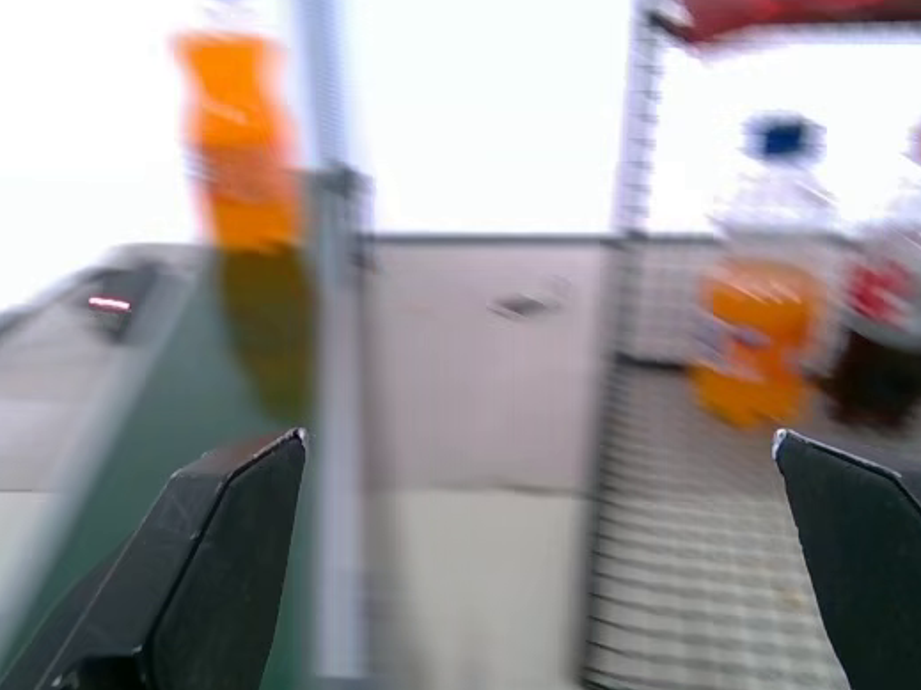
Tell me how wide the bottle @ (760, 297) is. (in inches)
I'd put it at 2.1in.
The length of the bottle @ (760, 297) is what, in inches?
close to 6.2in
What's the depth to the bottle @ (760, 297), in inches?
The bottle @ (760, 297) sits about 13.7in away.
